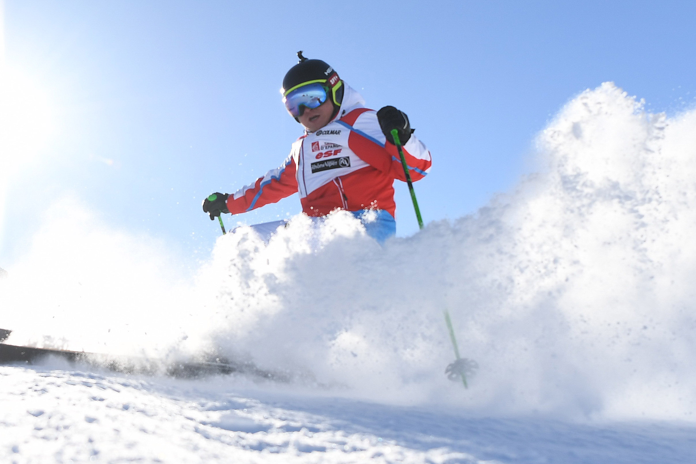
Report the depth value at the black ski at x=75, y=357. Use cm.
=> ~235.0 centimeters.
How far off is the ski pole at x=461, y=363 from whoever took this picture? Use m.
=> ~2.371 meters.
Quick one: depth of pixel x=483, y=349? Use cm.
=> ~240.1 centimeters.
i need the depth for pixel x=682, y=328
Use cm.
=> ~227.6 centimeters.
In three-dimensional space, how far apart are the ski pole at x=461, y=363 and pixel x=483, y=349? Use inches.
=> ~4.1 inches.
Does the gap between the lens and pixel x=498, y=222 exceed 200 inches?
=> Nope.
